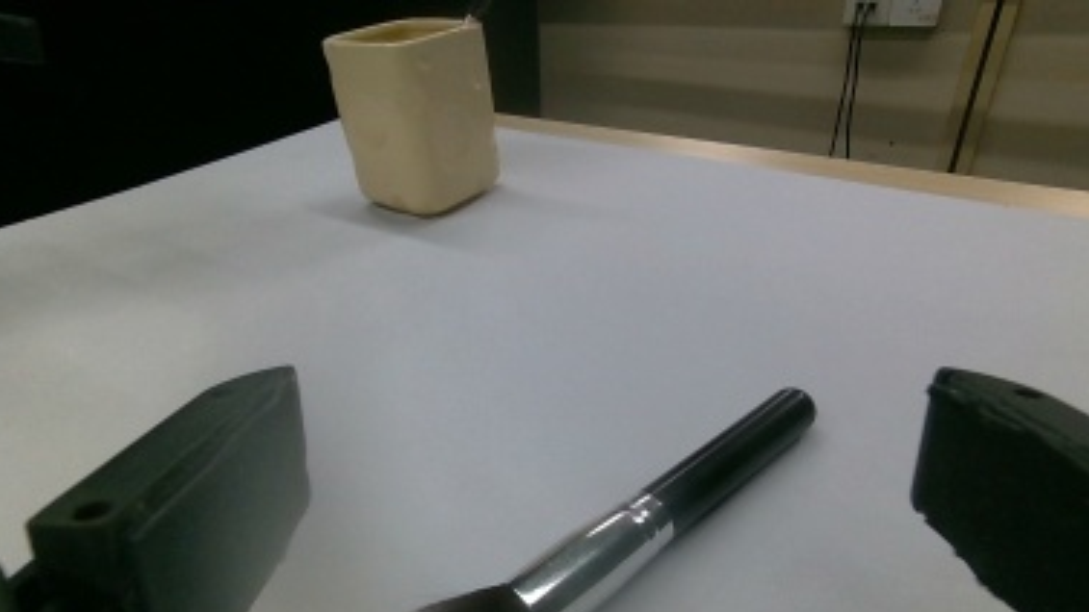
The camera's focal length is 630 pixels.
### To crop the handle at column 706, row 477 out of this picture while leaving the beige cup in, which edge, right or left, should the crop come from?
right

### Copying the photo's arrangement of the beige cup and the handle onto a shelf, which side would the beige cup occupy, right or left?
left

